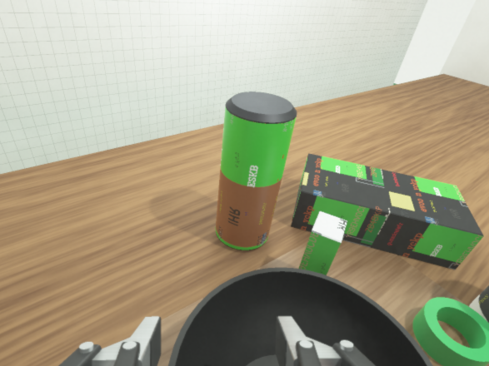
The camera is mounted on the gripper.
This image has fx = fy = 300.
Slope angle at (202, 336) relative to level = 69°
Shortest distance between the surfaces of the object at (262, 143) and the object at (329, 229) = 4 centimeters
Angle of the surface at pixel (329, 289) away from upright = 7°
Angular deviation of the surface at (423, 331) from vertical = 0°
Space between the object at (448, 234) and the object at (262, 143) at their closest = 3 centimeters
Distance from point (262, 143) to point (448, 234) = 19 centimeters
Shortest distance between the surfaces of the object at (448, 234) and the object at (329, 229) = 5 centimeters
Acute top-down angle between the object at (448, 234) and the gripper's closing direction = 18°
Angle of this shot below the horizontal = 34°
